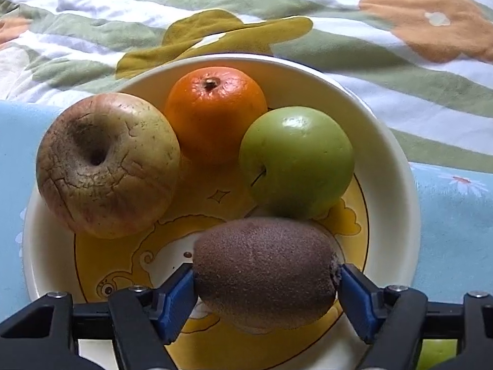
[request] Scrolling through this picture from its upper end, which of the green apple @ x=297, y=154 or the kiwi @ x=266, y=273 do you come across first?
[reply] the green apple
[request] If a horizontal line sweeps down the photo from its top edge, which would it touch first, the green apple @ x=297, y=154 or the kiwi @ x=266, y=273?
[reply] the green apple
[request] To push the bowl @ x=373, y=224 off the farther of the photo's left and right edges, which side of it do I poke, left or right?
[reply] right
[request] Compared with the spot now at the image centre, does the bowl @ x=373, y=224 slip out of the picture later or earlier when the camera turns left?
[reply] earlier
